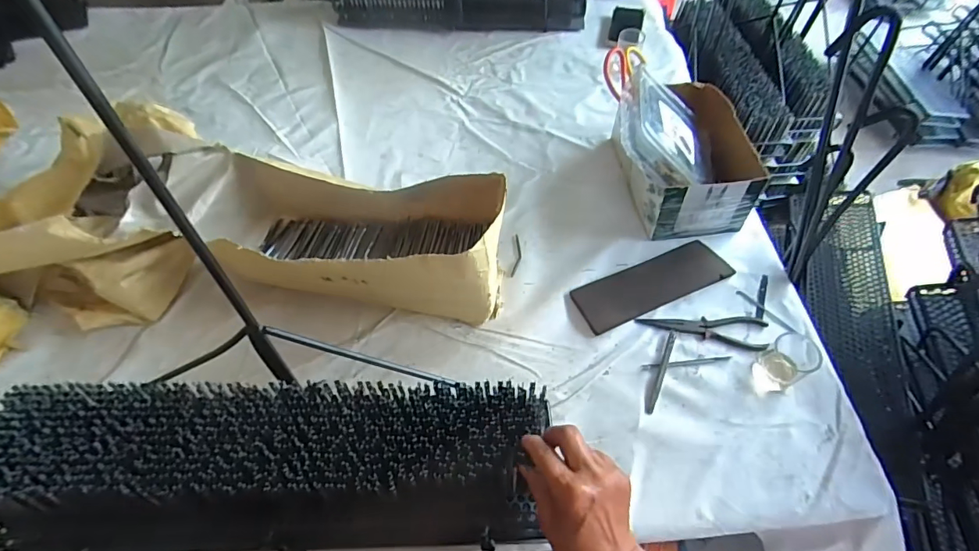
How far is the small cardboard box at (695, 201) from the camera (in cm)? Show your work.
Opposite edges: (672, 84), (734, 232)
Actual size: about 29.0 cm
Size in pixels = sqrt((734 - 672)^2 + (232 - 84)^2) = 160 px
Focal length: about 470 px
Depth = focal length * actual size / size in pixels = 470 * 29.0 / 160 = 85.2 cm
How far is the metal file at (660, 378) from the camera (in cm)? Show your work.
Opposite edges: (672, 331), (645, 412)
Actual size: about 12.1 cm
Size in pixels = sqrt((672 - 645)^2 + (412 - 331)^2) = 85 px
Depth = focal length * actual size / size in pixels = 470 * 12.1 / 85 = 66.9 cm
